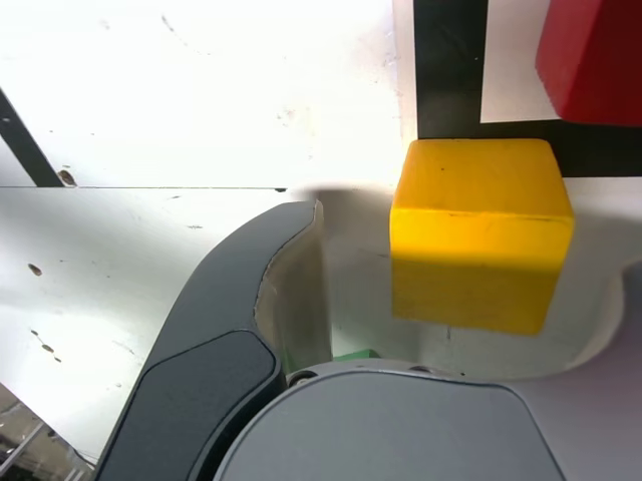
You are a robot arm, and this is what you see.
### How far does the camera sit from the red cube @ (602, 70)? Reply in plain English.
The camera is 65 millimetres from the red cube @ (602, 70).

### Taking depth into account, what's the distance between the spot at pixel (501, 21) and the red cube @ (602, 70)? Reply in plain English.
I get 42 millimetres.

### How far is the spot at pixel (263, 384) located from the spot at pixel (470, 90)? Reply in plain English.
It comes to 96 millimetres.

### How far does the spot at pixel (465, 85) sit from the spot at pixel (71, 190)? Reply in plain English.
About 183 millimetres, straight-line.

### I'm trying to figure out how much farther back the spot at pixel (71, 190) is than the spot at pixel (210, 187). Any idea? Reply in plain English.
Around 28 millimetres, I think.

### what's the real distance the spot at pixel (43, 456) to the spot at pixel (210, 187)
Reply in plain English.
It comes to 4036 millimetres.

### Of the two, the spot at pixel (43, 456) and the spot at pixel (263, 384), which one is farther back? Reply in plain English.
The spot at pixel (43, 456), by depth.

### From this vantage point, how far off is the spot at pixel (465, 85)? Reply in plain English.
Around 109 millimetres.

